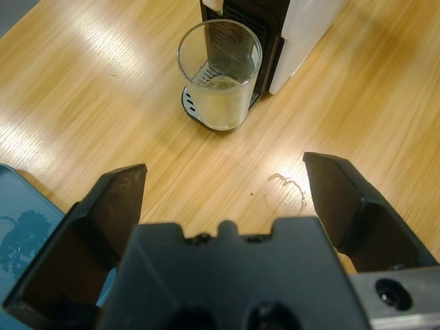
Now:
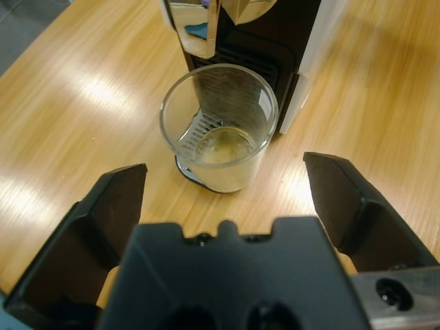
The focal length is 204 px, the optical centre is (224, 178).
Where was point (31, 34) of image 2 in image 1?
out of view
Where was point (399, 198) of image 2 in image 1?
[350, 158]
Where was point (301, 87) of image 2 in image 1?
[286, 51]
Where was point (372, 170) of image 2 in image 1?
[336, 134]
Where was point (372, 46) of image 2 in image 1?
[363, 33]
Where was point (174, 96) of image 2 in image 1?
[190, 39]
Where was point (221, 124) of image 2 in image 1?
[221, 74]
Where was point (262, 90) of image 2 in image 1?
[254, 45]
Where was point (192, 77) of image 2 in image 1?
[204, 26]
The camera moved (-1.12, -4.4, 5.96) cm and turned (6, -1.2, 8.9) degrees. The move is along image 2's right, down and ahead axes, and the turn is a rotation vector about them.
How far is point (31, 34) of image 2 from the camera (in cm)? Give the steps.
In image 1: out of view, so can't triangulate
Depth by eye: about 142.9 cm
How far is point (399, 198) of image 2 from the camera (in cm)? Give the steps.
In image 1: (350, 158)
Lens distortion: small
Without the rotation = (350, 158) rotated by (-6, 1.2, -8.9) degrees = (352, 160)
Parallax in x = 352 - 399 = -47 px
Pixels from centre = 352 - 224 = 128 px
Depth = (focal length * move right - pixels from centre * move ahead) / parallax = (204 * (-1.12) - 128 * 5.96) / (-47) = (-228.48 - 762.88) / (-47) = -991.36 / (-47) = 21.1 cm
